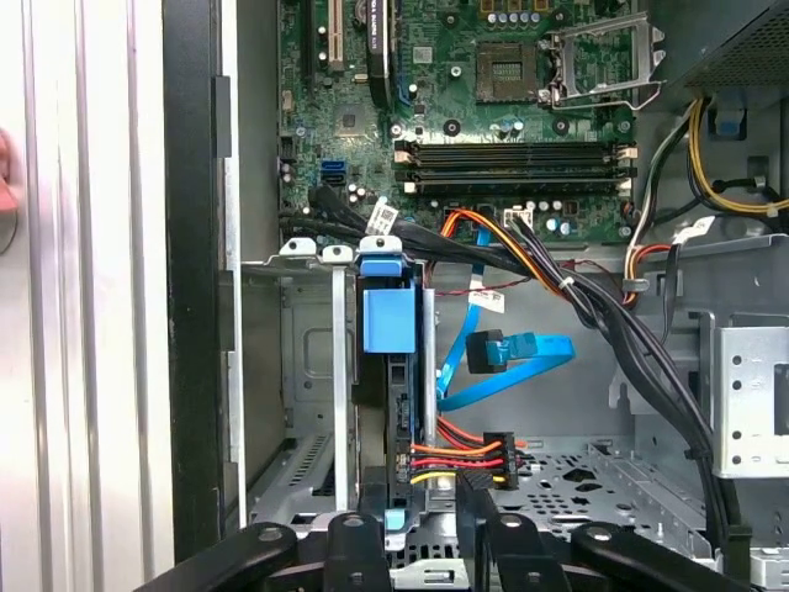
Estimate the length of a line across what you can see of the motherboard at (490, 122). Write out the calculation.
Physical span ~ 24.4 cm
Edges: (280, 122), (634, 122)
Span in the image = 634 - 280 = 354 px
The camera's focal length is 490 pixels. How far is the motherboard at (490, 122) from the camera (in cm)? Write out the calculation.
Distance from the camera = focal length * physical span / span in the image = 490 * 24.4 / 354 = 33.8 cm
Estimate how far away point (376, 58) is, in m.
0.270
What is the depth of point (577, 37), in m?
0.333
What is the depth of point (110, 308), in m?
0.368
